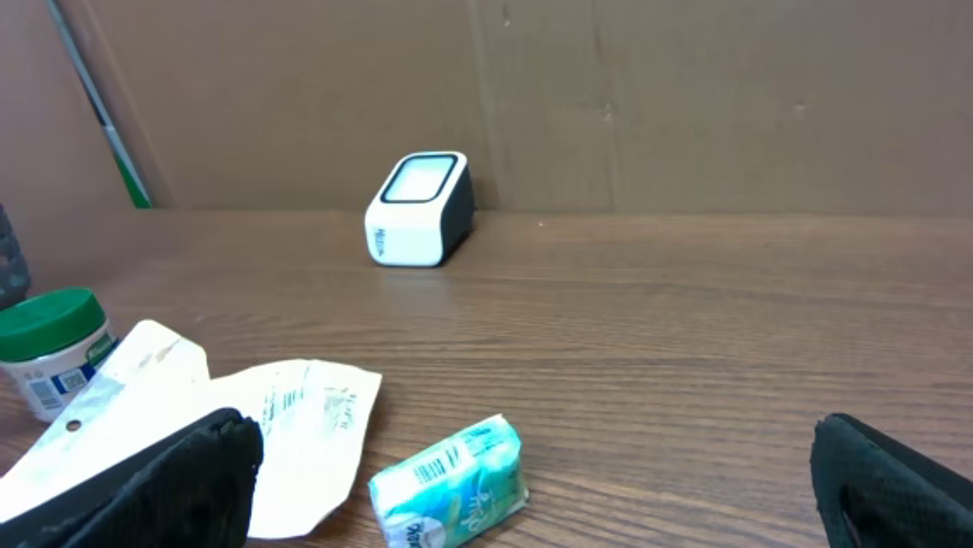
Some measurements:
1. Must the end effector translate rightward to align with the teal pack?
No.
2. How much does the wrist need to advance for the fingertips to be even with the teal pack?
122 mm.
